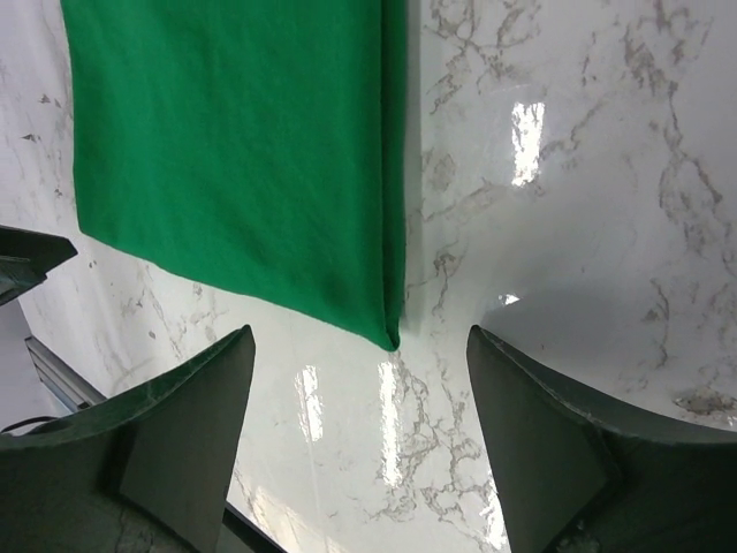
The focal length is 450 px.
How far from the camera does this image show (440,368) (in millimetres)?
167

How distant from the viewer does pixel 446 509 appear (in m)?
0.193

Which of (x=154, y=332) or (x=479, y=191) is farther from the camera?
(x=154, y=332)

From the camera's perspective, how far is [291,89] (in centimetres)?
14.5

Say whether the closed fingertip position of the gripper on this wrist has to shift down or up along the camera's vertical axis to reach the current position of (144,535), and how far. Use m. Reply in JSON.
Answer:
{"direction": "down", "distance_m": 0.023}

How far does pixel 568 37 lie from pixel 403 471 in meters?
0.177

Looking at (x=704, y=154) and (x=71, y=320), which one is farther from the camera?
(x=71, y=320)

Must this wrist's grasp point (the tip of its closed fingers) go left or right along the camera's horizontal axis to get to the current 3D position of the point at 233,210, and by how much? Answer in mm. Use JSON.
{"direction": "left", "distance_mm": 52}

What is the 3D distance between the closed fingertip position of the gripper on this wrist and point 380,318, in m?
0.012

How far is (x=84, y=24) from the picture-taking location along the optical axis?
22.1 cm

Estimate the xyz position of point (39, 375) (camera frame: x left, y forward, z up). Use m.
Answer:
(0.525, 0.715, -0.156)

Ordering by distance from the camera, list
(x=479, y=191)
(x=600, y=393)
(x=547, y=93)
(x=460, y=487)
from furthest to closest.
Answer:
(x=460, y=487) > (x=479, y=191) > (x=547, y=93) > (x=600, y=393)

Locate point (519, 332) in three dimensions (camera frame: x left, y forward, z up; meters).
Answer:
(-0.048, 0.141, -0.017)

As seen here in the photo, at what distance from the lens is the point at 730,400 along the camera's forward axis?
110mm

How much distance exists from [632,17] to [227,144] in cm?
13.5

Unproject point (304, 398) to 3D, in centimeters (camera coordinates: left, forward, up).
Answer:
(3.2, 23.5, -6.3)

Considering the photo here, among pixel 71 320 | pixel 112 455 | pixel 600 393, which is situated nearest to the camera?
pixel 112 455

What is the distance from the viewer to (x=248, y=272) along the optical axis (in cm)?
18.8

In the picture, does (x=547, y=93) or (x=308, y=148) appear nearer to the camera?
(x=547, y=93)

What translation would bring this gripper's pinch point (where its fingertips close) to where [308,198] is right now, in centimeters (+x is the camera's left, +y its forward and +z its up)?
(1.8, 0.8, 4.8)

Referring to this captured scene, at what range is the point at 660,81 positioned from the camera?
3.85 inches

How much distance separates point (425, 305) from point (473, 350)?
26 mm

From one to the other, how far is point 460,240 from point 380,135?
4.1 cm

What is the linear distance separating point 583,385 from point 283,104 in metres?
0.122

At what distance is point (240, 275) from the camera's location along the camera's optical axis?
19.2 centimetres

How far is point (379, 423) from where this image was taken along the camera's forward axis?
0.664ft
